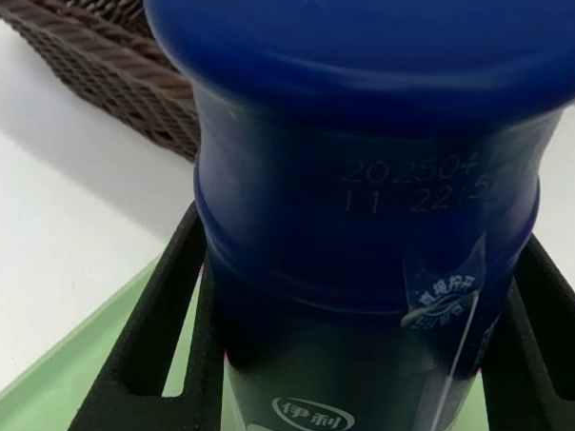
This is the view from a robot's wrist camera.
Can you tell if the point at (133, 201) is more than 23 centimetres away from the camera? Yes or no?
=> yes
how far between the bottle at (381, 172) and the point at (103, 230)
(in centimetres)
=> around 26.7 centimetres
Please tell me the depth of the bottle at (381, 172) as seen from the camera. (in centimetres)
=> around 6.9 centimetres
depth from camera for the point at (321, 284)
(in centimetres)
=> around 8.4 centimetres
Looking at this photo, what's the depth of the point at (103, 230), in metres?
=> around 0.315 metres
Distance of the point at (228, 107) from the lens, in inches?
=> around 2.8 inches
